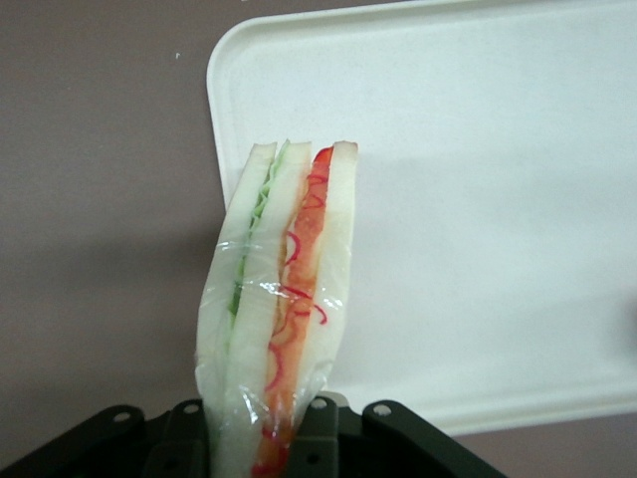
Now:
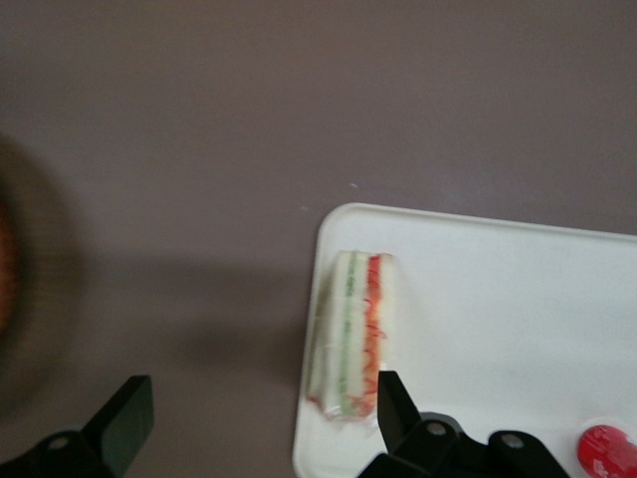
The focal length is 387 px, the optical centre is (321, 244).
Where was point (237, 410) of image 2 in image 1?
[165, 376]
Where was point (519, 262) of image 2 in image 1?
[523, 62]
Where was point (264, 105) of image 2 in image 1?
out of view
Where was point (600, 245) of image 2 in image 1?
out of view
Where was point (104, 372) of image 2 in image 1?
out of view
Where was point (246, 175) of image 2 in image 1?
[67, 20]
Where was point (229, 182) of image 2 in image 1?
[44, 38]
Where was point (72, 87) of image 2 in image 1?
out of view
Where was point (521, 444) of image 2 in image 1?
on the gripper
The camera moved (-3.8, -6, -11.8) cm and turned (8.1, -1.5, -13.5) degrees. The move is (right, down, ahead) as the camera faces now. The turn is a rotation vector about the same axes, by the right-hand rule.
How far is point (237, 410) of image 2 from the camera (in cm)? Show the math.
Match in image 1: (165, 376)
Lens distortion: small
Without the rotation = (165, 376) rotated by (-8.1, 1.5, 13.5) degrees = (135, 396)
Parallax in x = 135 − 237 = -102 px
Pixels from centre = 135 − 321 = -186 px
Depth = (focal length × move right − pixels from centre × move ahead) / parallax = (387 × (-3.8) − (-186) × (-11.8)) / (-102) = (-1470.6 − 2194.8) / (-102) = -3665.4 / (-102) = 35.9 cm
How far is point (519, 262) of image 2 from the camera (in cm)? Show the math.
Match in image 1: (523, 62)
Lens distortion: small
Without the rotation = (523, 62) rotated by (-8.1, 1.5, 13.5) degrees = (556, 173)
Parallax in y = 173 − 262 = -89 px
Pixels from centre = 173 − 244 = -71 px
Depth = (focal length × move down − pixels from centre × move ahead) / parallax = (387 × (-6) − (-71) × (-11.8)) / (-89) = (-2322 − 837.8) / (-89) = -3159.8 / (-89) = 35.5 cm
